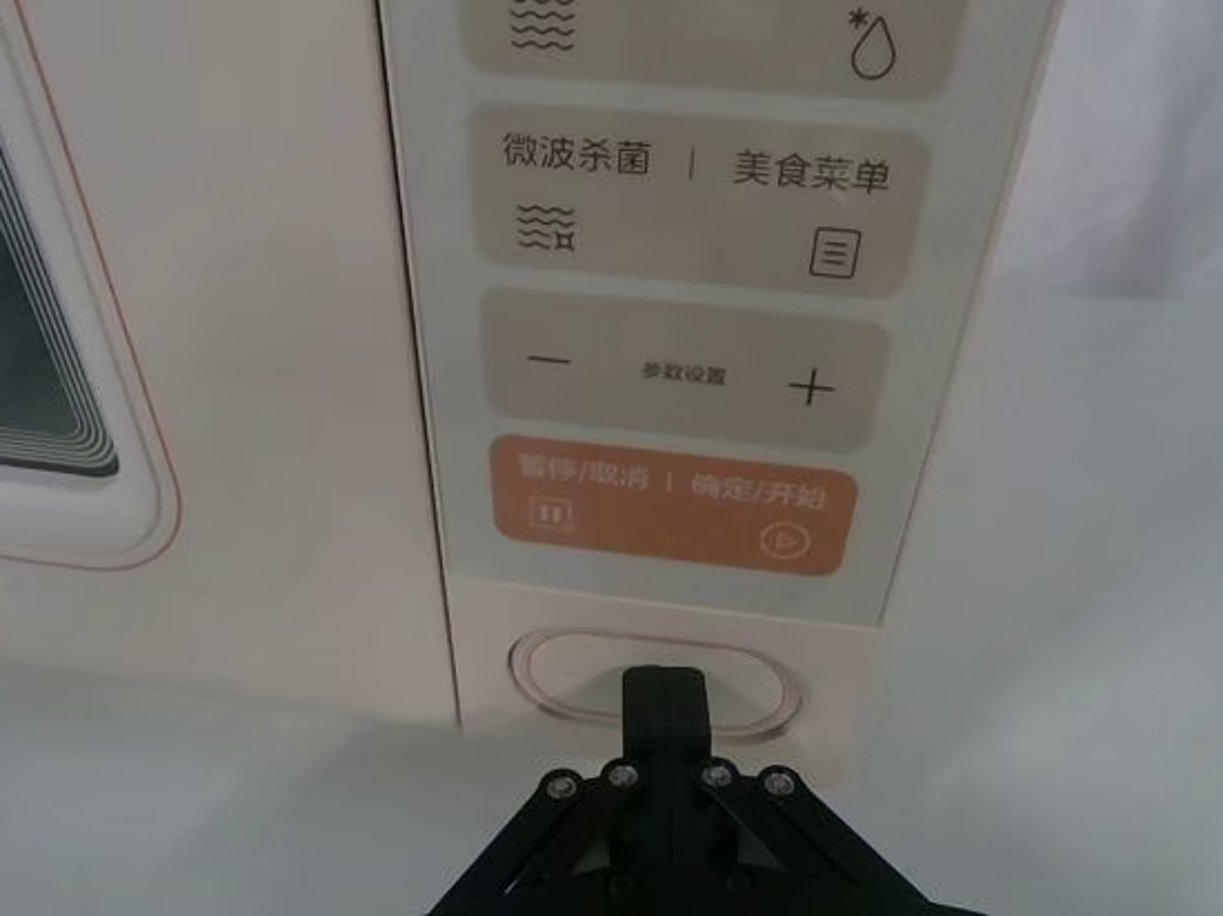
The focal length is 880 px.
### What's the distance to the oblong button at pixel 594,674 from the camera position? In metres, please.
0.170 m

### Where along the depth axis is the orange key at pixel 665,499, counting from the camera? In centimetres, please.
14.2 cm

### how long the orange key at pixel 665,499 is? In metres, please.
0.059 m

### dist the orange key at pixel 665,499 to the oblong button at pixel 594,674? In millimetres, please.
49 mm

